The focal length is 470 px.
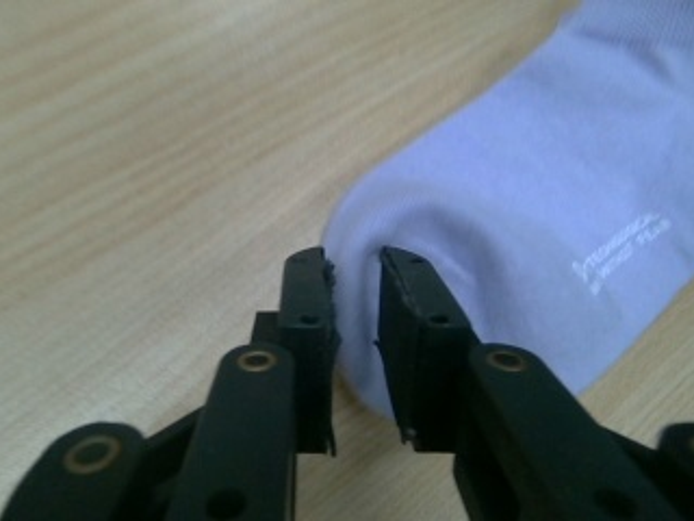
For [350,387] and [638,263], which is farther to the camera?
[638,263]

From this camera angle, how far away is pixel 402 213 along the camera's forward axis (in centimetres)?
11.9

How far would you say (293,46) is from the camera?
15.9 cm

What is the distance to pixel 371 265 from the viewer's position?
0.110m

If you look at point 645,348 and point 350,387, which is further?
point 645,348

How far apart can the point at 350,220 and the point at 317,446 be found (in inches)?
2.28

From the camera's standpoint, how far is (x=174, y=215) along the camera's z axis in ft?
0.429

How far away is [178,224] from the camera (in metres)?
0.130

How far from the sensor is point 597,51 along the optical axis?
168 millimetres

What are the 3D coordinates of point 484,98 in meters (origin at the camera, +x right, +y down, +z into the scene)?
(0.045, -0.053, 0.159)

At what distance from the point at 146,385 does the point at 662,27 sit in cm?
19.9

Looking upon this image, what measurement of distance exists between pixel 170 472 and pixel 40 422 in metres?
0.067

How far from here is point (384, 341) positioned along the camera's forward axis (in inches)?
3.68

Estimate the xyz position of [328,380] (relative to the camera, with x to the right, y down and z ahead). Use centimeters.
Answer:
(-0.3, 2.0, 7.8)

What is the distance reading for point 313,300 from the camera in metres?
0.083

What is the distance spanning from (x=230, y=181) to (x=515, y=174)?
8.2cm

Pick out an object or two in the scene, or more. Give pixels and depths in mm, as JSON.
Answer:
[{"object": "sock", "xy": [538, 205], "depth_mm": 135}]

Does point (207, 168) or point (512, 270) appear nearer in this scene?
point (512, 270)
